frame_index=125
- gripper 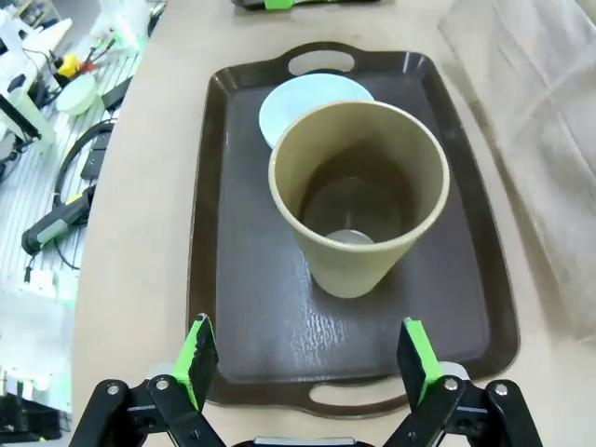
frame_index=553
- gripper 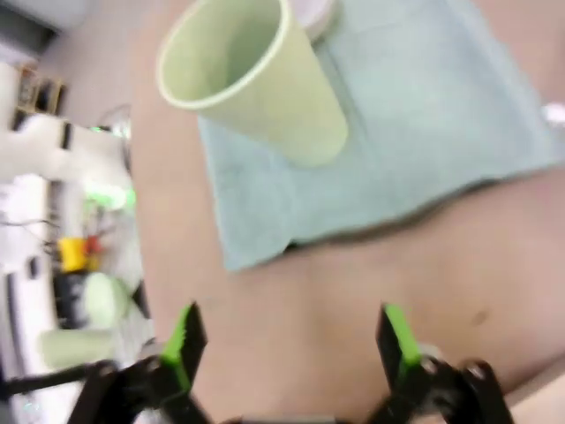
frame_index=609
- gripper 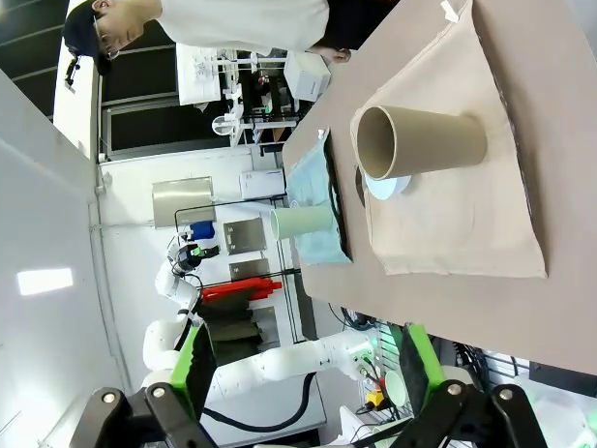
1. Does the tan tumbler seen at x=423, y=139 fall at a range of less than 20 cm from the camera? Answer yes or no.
no
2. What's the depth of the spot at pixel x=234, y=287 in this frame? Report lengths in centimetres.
Approximately 437.6 cm.
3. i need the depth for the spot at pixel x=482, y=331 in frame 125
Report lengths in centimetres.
The spot at pixel x=482, y=331 in frame 125 sits about 26.6 cm away.
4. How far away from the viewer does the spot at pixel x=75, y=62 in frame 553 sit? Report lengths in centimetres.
That's 246.4 cm.
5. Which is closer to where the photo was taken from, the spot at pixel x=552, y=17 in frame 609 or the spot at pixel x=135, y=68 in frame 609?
The spot at pixel x=552, y=17 in frame 609 is nearer the lens.
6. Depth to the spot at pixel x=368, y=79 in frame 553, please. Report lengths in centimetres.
It's roughly 26.7 cm from the lens.
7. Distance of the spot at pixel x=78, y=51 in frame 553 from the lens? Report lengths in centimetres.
About 250.2 cm from the camera.
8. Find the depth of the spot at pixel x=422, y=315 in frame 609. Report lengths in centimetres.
Depth: 61.6 cm.
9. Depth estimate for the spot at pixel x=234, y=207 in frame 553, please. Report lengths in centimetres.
Around 30.8 cm.
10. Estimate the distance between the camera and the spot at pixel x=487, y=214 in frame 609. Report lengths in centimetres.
Roughly 41.7 cm.
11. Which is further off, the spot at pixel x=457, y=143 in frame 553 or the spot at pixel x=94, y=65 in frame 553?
The spot at pixel x=94, y=65 in frame 553 is farther.
